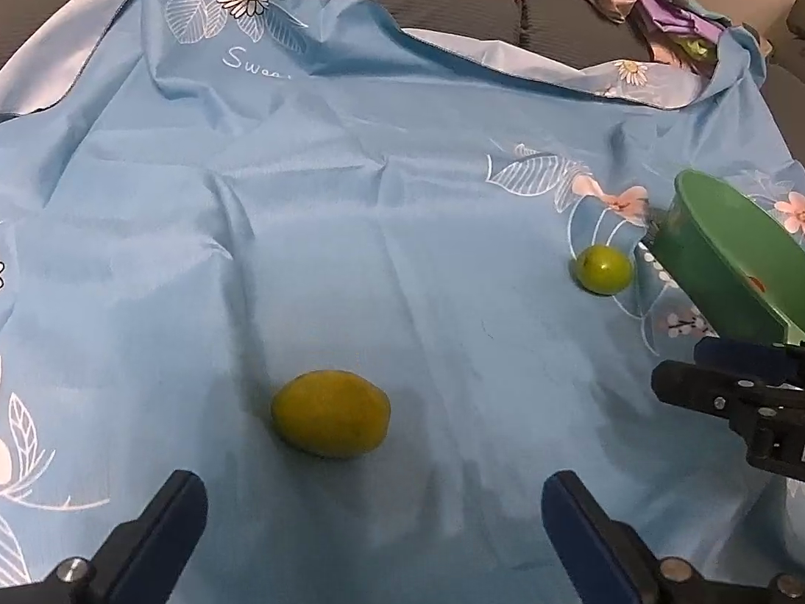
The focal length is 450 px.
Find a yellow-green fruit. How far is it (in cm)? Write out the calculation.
Pixel: (335, 415)
Endpoints: (271, 414), (389, 414)
Size in the image = 389 - 271 = 118 px
True size ≈ 4.5 cm
Depth = focal length × true size / size in the image = 450 × 4.5 / 118 = 17.2 cm
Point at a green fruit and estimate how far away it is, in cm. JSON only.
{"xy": [601, 268], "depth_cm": 26.6}
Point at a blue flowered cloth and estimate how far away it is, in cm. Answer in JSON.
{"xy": [266, 185], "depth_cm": 25.5}
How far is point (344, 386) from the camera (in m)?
0.169
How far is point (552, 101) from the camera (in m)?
0.526
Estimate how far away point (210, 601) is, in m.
0.132
